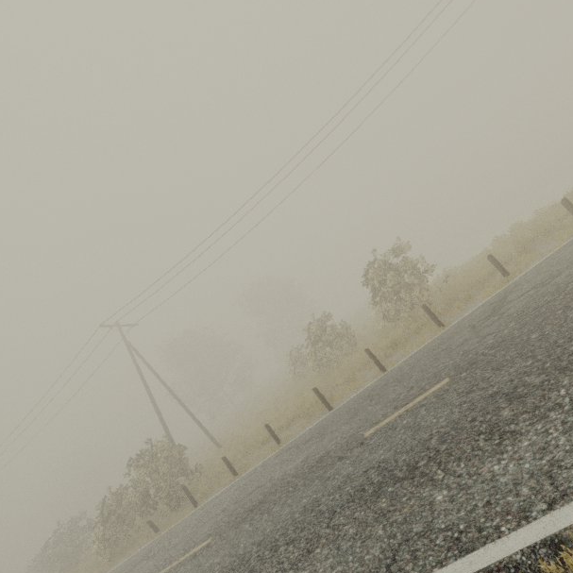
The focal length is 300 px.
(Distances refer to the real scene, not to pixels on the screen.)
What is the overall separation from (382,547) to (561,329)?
14.4 ft

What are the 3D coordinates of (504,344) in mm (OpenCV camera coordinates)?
(4280, 1145, 5859)

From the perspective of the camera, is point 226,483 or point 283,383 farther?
point 283,383

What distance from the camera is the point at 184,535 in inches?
390

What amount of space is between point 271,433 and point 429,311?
7.62 meters

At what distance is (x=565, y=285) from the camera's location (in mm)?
6155

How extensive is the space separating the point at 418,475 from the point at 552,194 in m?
22.7

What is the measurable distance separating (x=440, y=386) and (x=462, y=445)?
2.00 metres

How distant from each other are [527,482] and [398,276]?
11650 mm

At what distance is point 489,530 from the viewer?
3.07m

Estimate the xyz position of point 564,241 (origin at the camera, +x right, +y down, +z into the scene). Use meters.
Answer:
(8.60, -1.37, 9.25)

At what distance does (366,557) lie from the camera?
152 inches

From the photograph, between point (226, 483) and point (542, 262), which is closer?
point (542, 262)

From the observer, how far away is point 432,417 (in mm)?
5438

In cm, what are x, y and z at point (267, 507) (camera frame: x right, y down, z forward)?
(-45, 530, 714)

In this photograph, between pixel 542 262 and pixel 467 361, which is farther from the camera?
pixel 542 262

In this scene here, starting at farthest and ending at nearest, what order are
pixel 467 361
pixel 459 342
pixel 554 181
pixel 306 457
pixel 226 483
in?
pixel 554 181 → pixel 226 483 → pixel 306 457 → pixel 459 342 → pixel 467 361

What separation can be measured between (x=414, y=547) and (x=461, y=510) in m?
0.71

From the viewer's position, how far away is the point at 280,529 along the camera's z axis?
5.87m

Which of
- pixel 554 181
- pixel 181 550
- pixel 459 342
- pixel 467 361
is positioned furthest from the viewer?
pixel 554 181

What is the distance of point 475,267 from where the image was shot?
12535mm
